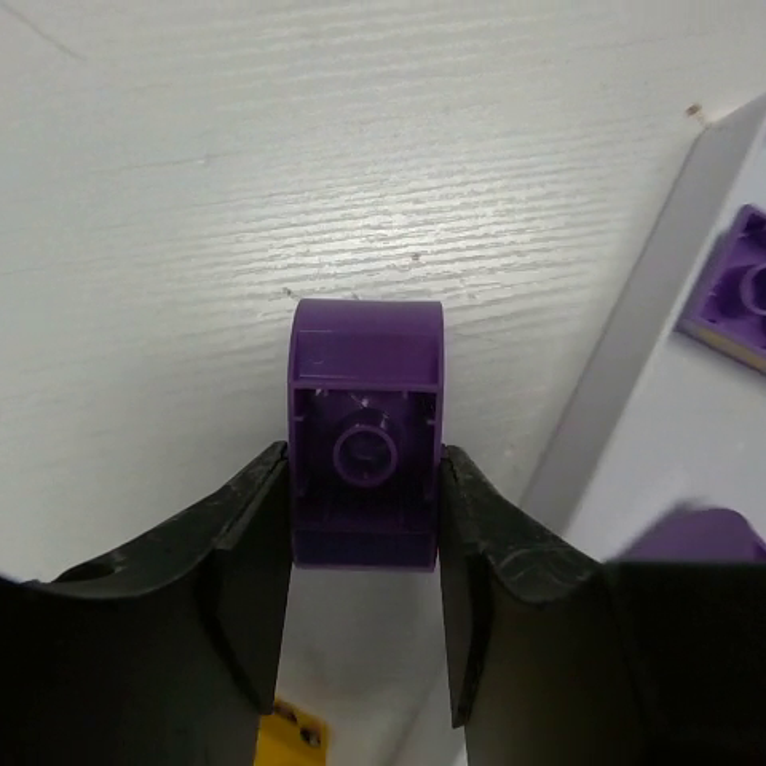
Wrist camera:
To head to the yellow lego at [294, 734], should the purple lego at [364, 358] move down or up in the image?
down
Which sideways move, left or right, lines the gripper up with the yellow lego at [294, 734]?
left
